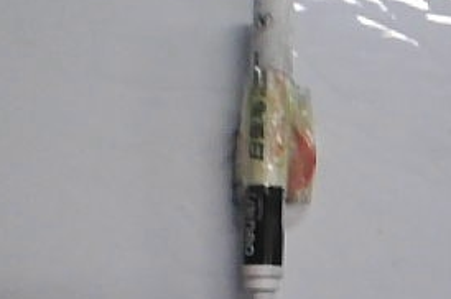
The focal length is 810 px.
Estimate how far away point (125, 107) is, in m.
0.305
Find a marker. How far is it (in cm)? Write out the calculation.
Location: (262, 151)
Opposite edges: (235, 155), (286, 158)
Span in pixels = √((286 − 235)² + (158 − 155)²) = 51 px
Actual span ≈ 1.9 cm
Depth = focal length × actual span ÷ span in pixels = 810 × 1.9 ÷ 51 = 30.2 cm
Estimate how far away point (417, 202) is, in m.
0.315
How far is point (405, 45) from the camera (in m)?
0.323
